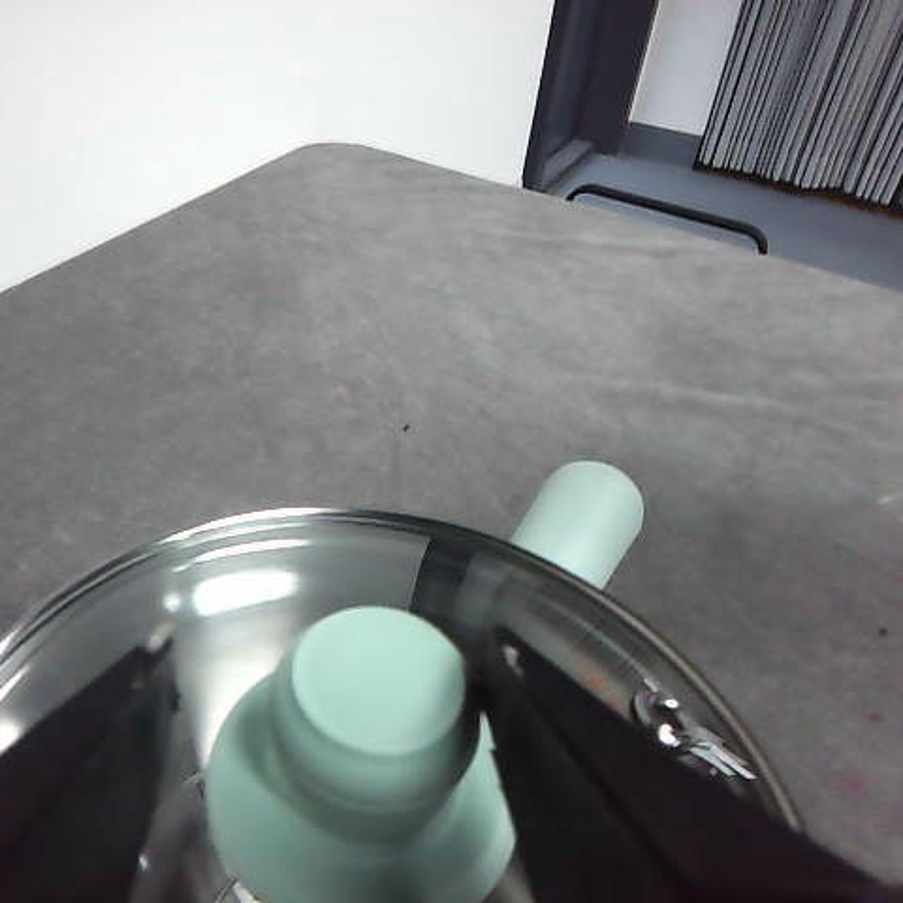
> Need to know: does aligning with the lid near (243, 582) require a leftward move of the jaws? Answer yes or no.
Yes.
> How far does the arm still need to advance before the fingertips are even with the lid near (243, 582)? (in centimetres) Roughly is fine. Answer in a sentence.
The forward distance from the fingertips along the tool axis to the lid near (243, 582) is 8 centimetres.
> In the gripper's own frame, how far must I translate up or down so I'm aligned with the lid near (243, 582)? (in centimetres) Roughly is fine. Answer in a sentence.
The up/down move of the end effector in its own frame that lines it up with the lid near (243, 582) is 3 centimetres down.
